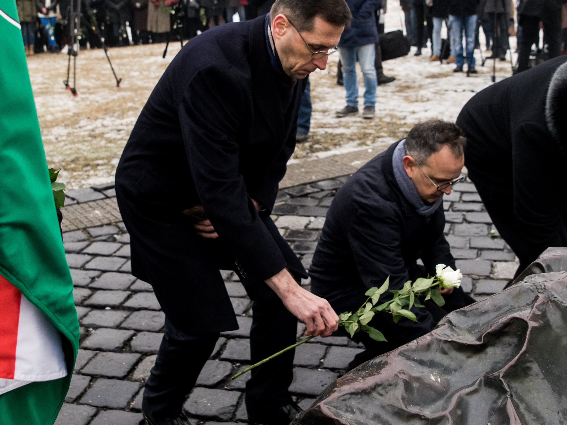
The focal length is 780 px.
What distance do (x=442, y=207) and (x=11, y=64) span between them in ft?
7.23

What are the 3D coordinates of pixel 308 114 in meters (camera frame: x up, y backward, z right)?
(1.02, -8.00, 0.26)

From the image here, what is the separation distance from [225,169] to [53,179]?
0.92m

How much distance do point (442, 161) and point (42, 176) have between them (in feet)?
5.50

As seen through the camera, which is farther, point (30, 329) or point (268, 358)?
point (268, 358)

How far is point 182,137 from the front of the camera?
2.65 meters

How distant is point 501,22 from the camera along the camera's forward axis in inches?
522

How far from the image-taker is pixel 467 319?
2.06 metres

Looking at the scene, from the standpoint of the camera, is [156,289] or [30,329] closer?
[30,329]

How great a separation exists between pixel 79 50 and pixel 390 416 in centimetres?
1757

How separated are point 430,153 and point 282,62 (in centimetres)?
85

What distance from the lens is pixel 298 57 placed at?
2568 mm

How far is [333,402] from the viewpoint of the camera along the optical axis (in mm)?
1904

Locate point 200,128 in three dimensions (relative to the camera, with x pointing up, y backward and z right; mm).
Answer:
(274, -2515, -269)

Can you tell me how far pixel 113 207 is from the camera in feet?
20.3

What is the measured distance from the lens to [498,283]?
4.59 metres

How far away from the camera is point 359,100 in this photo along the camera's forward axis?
10.5m

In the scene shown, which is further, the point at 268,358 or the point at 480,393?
the point at 268,358

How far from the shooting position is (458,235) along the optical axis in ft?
17.8

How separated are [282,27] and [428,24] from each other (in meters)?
12.6

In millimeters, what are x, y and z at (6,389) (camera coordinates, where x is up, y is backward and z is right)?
(-466, -2083, -732)

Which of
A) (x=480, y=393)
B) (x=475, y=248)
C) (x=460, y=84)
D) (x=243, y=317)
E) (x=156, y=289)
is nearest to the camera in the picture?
(x=480, y=393)

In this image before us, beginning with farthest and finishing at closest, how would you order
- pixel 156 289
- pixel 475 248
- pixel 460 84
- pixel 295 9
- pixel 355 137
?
pixel 460 84, pixel 355 137, pixel 475 248, pixel 156 289, pixel 295 9
